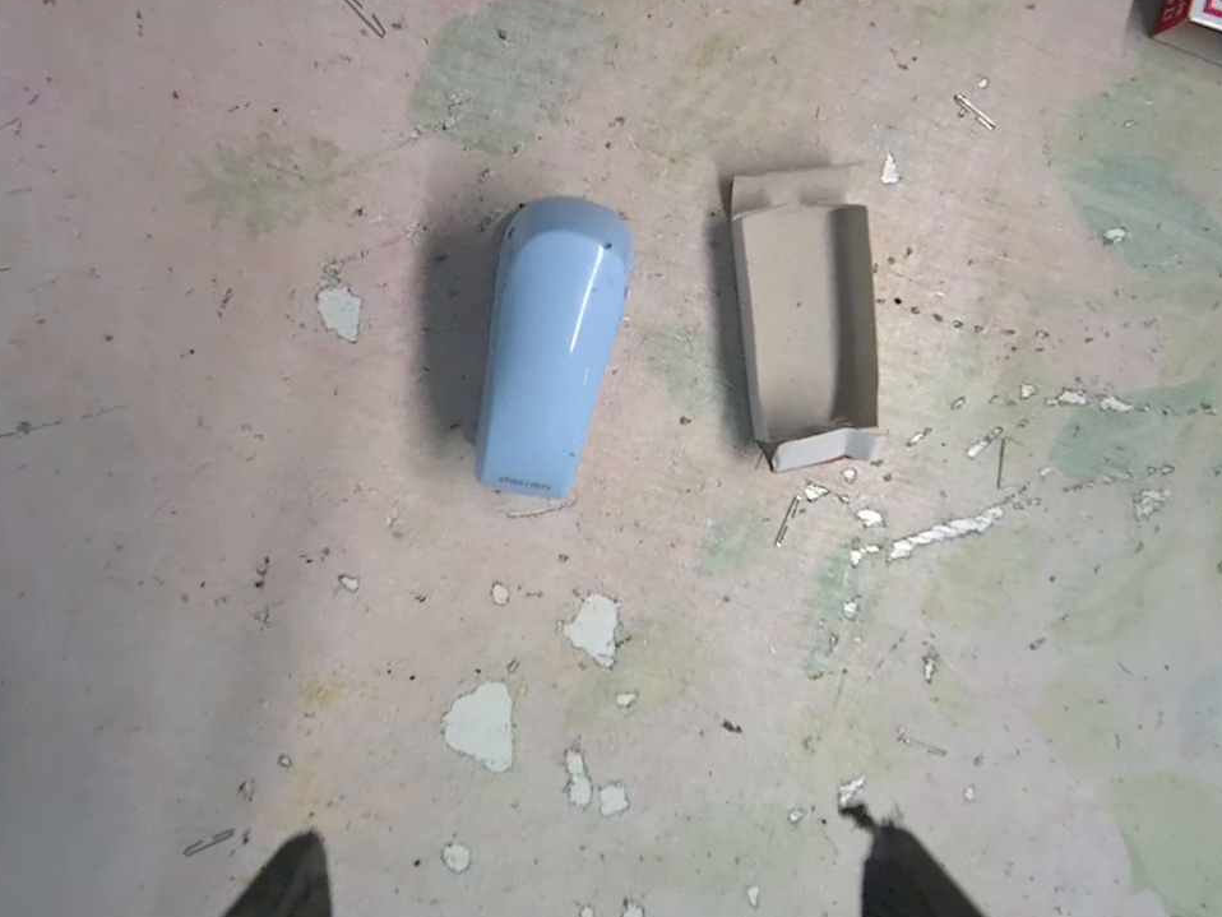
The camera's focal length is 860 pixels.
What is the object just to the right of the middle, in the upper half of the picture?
A small open cardboard box or tray

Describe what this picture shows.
A light blue stapler and a small open cardboard box lie on a worn, pinkish-green surface with scattered staples, while dark gripper tips show at the bottom edge and a red and white box corner at the top right.

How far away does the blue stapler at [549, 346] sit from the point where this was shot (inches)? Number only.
6.7

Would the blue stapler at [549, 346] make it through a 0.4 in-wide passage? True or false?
False.

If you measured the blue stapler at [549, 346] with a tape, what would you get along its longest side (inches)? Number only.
2.3

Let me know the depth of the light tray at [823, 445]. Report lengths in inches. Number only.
7.9

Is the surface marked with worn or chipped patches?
Yes, it has many pale chipped patches

